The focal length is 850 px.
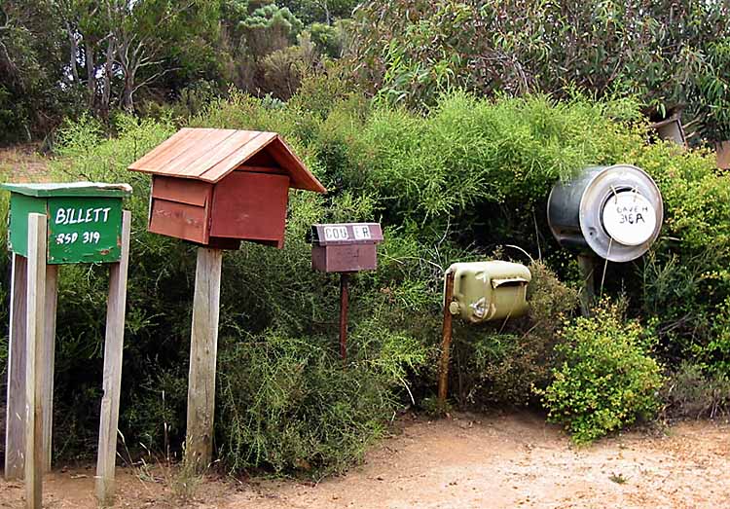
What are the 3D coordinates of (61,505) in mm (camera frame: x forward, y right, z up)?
(4418, -1574, -1303)

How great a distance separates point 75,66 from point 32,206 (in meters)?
19.8

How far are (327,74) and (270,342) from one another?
225 inches

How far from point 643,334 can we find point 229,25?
22.6 meters

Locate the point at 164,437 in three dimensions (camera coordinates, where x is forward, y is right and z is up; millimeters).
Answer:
(5160, -1213, -1109)

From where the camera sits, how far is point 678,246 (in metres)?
7.16

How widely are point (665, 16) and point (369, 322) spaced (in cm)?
674

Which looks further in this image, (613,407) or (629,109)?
(629,109)

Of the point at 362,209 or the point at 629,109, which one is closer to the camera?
the point at 362,209

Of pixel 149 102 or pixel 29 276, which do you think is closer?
pixel 29 276

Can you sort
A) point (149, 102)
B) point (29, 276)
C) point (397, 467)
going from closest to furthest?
point (29, 276) < point (397, 467) < point (149, 102)

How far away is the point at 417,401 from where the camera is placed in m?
6.44

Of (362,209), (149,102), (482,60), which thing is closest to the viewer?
(362,209)

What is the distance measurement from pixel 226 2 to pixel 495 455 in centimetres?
2341

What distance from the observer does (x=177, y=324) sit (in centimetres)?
529

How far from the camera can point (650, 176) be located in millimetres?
7242

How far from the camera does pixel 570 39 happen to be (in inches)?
387

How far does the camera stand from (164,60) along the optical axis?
23.5m

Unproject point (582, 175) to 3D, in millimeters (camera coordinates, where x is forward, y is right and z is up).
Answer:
(6898, 1763, 639)

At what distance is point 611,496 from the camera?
4.87 meters

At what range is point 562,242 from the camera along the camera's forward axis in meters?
7.07

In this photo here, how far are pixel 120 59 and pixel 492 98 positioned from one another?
15.9m

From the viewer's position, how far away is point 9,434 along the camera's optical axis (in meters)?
4.70
